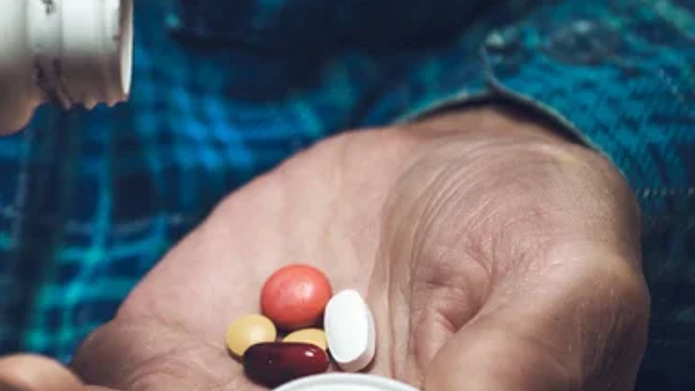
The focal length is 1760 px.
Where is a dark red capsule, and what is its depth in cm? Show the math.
Pixel: (284, 362)
Endpoints: (244, 364), (330, 359)
Size in pixels = √((330 − 244)² + (364 − 359)²) = 86 px
True size ≈ 1.8 cm
Depth = focal length × true size / size in pixels = 1760 × 1.8 / 86 = 36.8 cm
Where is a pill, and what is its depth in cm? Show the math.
Pixel: (350, 331)
Endpoints: (342, 291), (357, 370)
Size in pixels = √((357 − 342)² + (370 − 291)²) = 80 px
True size ≈ 1.7 cm
Depth = focal length × true size / size in pixels = 1760 × 1.7 / 80 = 37.4 cm
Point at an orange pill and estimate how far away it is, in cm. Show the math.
Pixel: (295, 297)
Endpoints: (264, 313), (328, 280)
Size in pixels = √((328 − 264)² + (313 − 280)²) = 72 px
True size ≈ 1.6 cm
Depth = focal length × true size / size in pixels = 1760 × 1.6 / 72 = 39.1 cm
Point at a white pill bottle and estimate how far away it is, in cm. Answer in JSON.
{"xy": [8, 31], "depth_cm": 32.4}
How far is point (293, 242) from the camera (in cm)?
41.3
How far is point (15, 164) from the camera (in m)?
0.43
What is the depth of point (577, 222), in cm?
33.5
